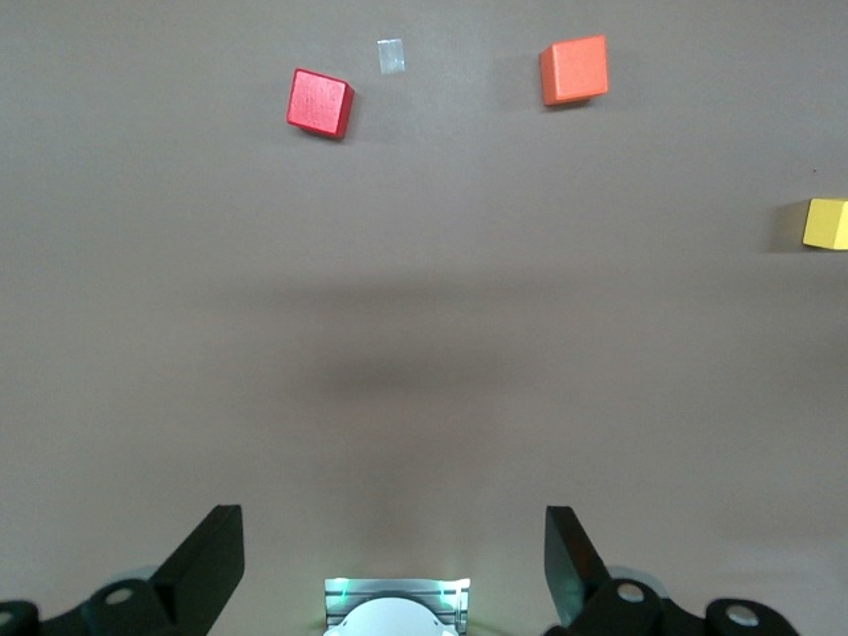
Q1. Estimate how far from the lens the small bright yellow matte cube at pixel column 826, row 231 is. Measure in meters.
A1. Roughly 0.544 m.

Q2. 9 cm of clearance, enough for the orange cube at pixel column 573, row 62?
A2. yes

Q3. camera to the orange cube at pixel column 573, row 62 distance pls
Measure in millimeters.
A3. 469 mm, roughly.

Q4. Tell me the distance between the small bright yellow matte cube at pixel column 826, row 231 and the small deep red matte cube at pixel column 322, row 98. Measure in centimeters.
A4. 53.9 cm

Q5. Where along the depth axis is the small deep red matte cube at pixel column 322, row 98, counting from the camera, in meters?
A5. About 0.474 m from the camera.

